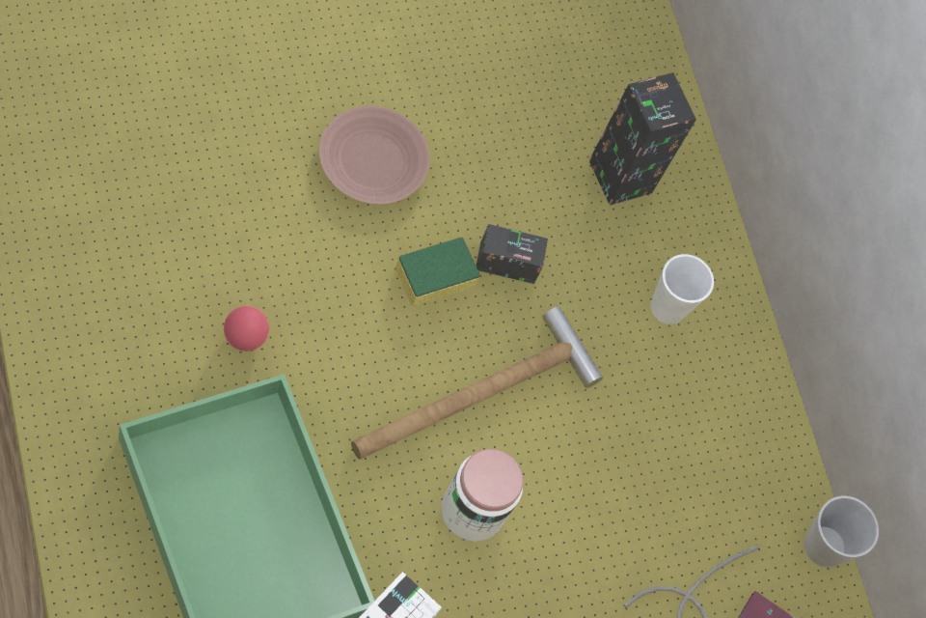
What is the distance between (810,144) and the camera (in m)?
2.747

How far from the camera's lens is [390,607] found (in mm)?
2154

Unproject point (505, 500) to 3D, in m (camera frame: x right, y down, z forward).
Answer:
(0.051, 0.226, 2.283)

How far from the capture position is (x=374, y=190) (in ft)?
8.378

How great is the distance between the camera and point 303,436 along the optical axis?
2.353 m

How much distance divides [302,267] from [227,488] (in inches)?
12.50

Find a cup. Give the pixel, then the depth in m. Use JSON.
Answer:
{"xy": [681, 288], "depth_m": 2.565}

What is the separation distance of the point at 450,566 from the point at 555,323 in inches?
13.96

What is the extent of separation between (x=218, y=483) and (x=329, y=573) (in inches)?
6.86

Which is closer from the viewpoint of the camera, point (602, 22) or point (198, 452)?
point (198, 452)

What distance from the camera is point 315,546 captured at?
2.340 m

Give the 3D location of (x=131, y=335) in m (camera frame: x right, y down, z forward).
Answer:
(-0.414, 0.033, 2.411)

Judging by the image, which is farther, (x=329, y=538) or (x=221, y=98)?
(x=221, y=98)

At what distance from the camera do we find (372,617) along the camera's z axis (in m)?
2.145

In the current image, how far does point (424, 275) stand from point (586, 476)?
1.083ft

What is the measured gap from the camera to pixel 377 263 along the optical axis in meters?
2.519

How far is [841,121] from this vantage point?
2.649 metres
